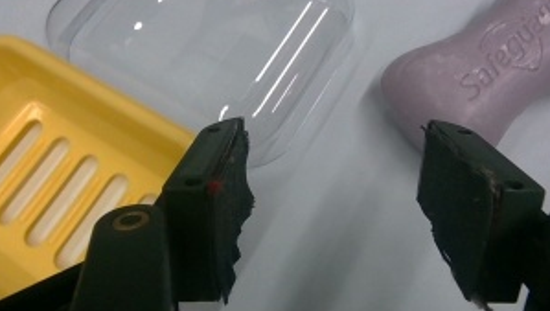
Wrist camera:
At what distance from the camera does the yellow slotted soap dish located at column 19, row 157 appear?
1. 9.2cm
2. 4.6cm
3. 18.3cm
3. 18.3cm
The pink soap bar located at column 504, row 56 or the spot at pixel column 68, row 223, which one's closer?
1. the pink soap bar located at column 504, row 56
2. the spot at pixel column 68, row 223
1. the pink soap bar located at column 504, row 56
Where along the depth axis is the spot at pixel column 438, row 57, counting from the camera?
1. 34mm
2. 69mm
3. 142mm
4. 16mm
3. 142mm
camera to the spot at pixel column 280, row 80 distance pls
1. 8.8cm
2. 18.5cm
2. 18.5cm
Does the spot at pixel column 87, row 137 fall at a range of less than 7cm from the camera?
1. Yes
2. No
2. No
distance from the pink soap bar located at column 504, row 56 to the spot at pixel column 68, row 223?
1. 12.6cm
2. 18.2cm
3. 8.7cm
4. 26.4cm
2. 18.2cm
